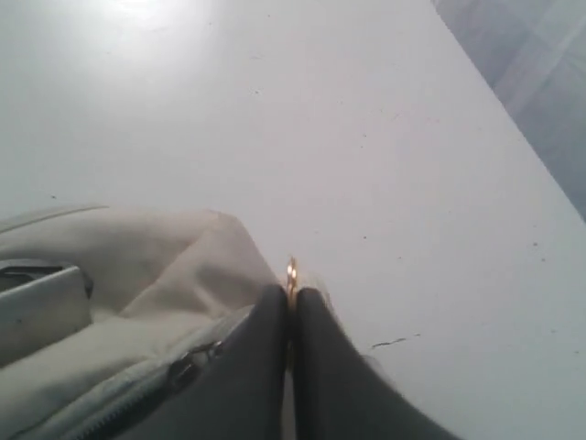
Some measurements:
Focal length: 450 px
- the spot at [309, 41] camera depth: 55.2 cm.
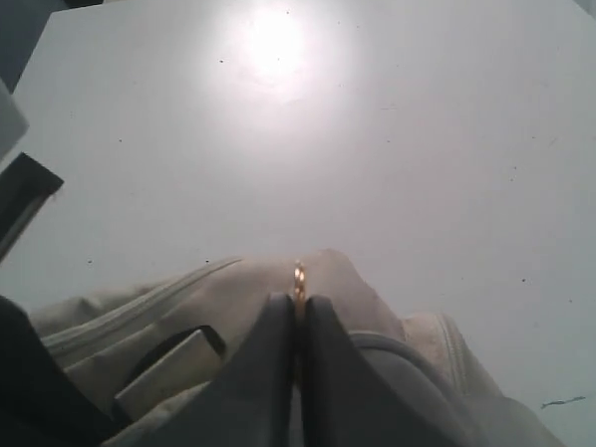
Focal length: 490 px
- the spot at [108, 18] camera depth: 77.1 cm.
